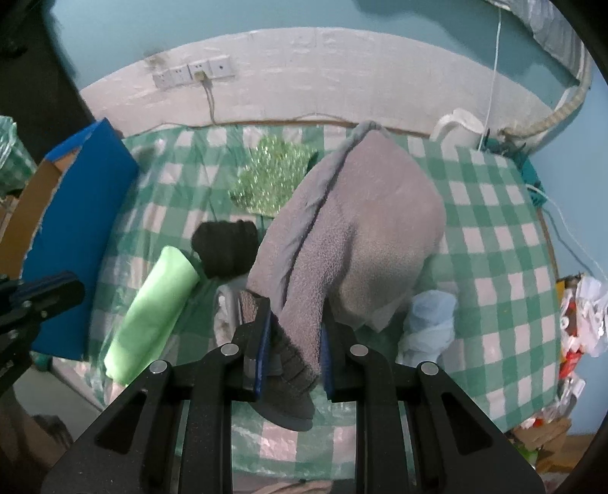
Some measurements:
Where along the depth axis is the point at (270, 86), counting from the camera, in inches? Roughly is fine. 27 inches.
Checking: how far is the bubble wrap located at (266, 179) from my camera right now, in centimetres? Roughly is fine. 26 centimetres.
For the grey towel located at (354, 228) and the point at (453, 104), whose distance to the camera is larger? The point at (453, 104).
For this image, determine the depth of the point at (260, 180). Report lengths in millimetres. 260 millimetres.
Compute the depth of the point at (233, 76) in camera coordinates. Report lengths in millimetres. 642 millimetres.
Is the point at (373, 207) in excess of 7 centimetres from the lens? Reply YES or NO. YES.
